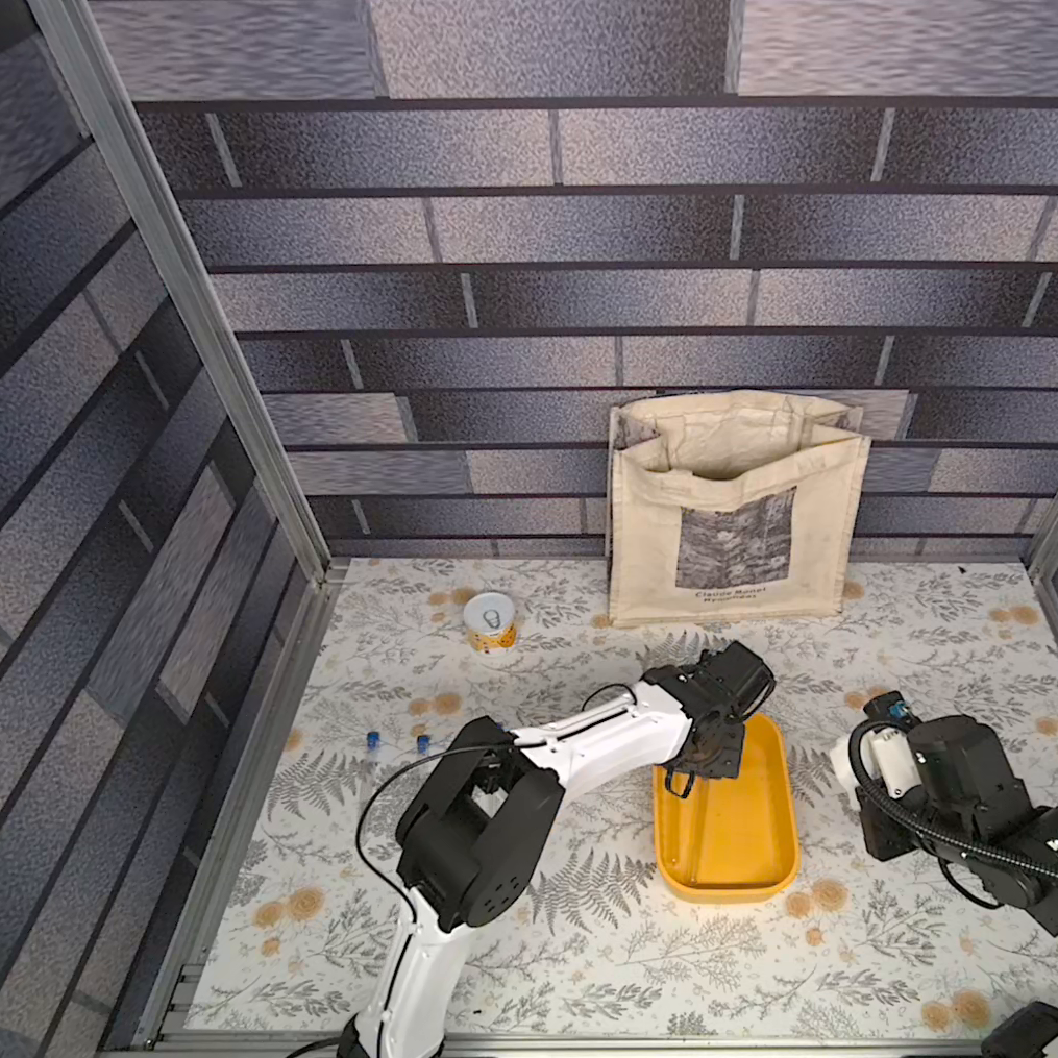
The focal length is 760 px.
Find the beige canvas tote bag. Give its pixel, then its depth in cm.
(733, 505), 95.0 cm
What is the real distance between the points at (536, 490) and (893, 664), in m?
0.599
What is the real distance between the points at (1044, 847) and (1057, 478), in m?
0.809
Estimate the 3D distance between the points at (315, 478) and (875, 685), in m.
0.888
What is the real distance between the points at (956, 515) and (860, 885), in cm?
63.2
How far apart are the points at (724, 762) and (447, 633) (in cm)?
50.1
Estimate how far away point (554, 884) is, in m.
0.899
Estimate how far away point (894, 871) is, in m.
0.909
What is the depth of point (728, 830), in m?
0.929
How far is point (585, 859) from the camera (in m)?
0.918
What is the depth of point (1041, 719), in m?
1.046
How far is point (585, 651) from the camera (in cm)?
112.1
